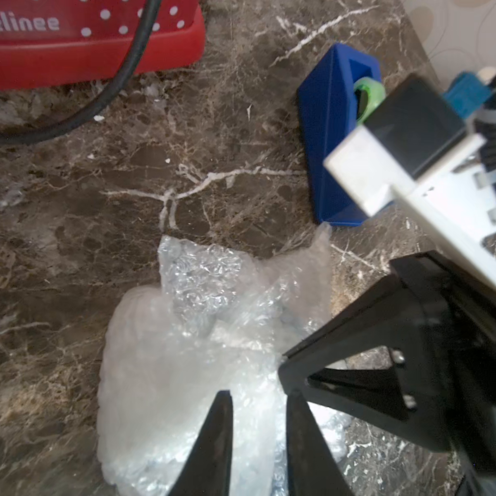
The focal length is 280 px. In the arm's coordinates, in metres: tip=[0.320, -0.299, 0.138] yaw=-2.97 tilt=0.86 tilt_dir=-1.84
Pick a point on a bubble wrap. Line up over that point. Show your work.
Bubble wrap: pixel (200, 335)
Where the gripper would land: (210, 381)
Gap right in the picture ~ -0.005 m
Gap up in the picture ~ 0.021 m
Picture right, in the arm's axes = (cos(yaw), sin(yaw)) = (cos(-2.97), sin(-2.97)) = (-0.985, -0.171)
Picture up, in the arm's axes = (-sin(yaw), cos(yaw)) = (0.171, -0.985)
Move = gap right * picture right + gap up * picture up = -0.005 * (-0.985, -0.171) + 0.021 * (0.171, -0.985) = (0.009, -0.020) m
Goal = tip + move = (0.320, -0.299) + (0.009, -0.020) = (0.329, -0.319) m
Length of the move = sqrt(0.009**2 + (-0.020)**2) = 0.022 m
Lined up to begin with (within 0.02 m)? 0.022 >= 0.02, so no
